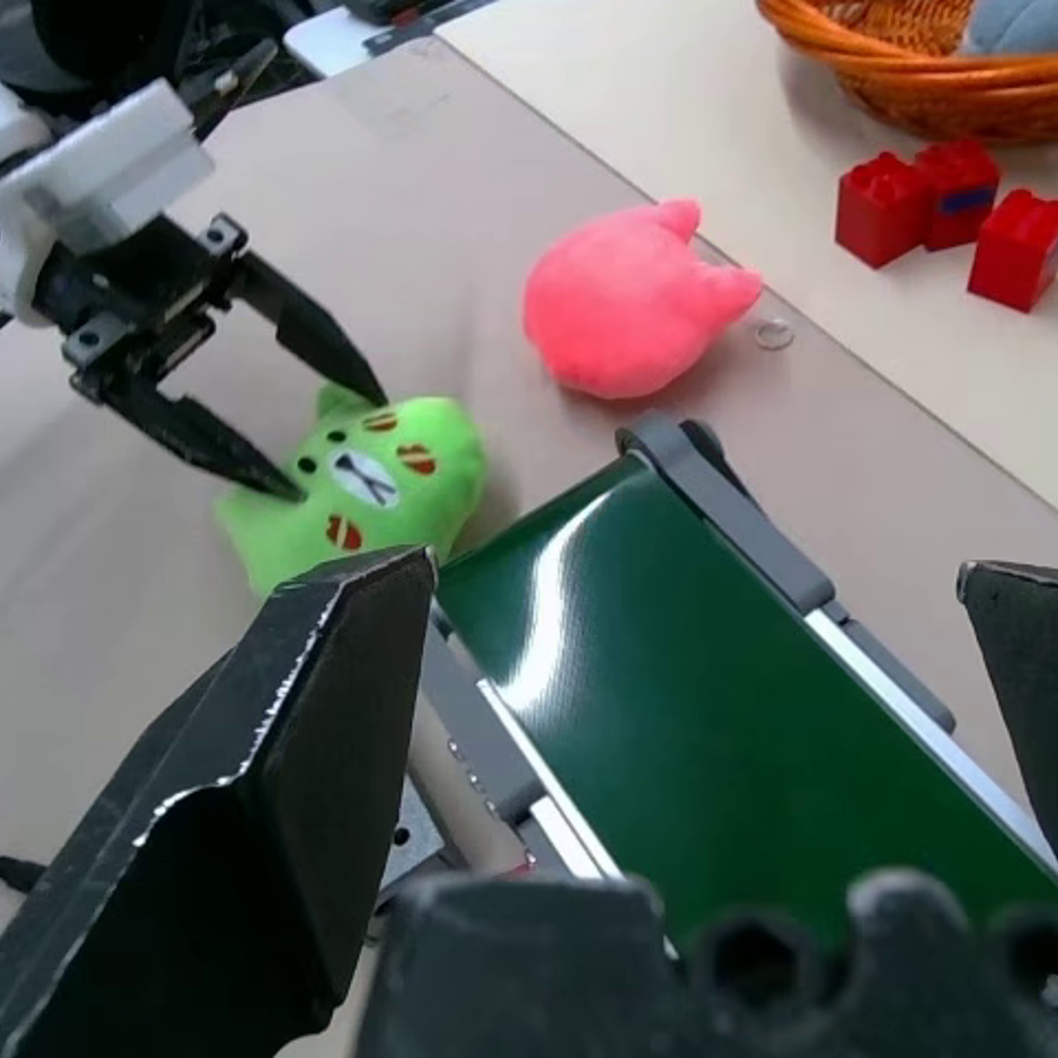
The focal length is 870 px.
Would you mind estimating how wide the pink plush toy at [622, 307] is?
It's about 7.8 cm across.

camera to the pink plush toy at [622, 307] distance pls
I'd say 35.5 cm.

